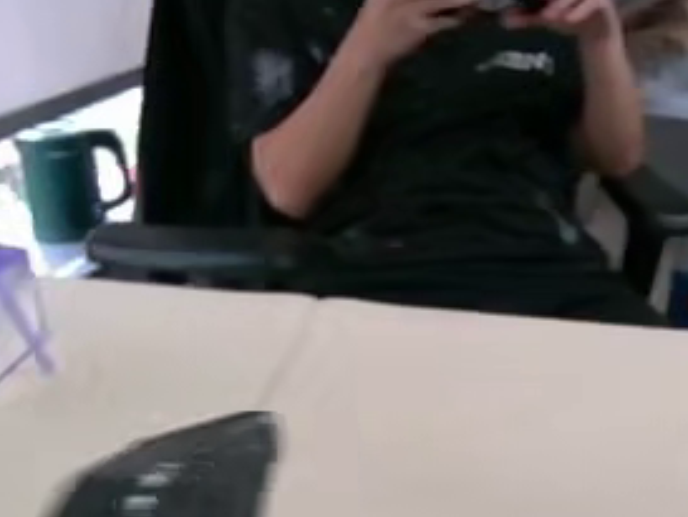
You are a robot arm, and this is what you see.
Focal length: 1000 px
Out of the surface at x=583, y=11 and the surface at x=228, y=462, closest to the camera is the surface at x=228, y=462.
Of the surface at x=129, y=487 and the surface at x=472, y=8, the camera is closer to the surface at x=129, y=487.
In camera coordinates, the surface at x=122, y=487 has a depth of 3 inches.
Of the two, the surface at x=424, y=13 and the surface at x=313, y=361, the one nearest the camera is the surface at x=313, y=361.
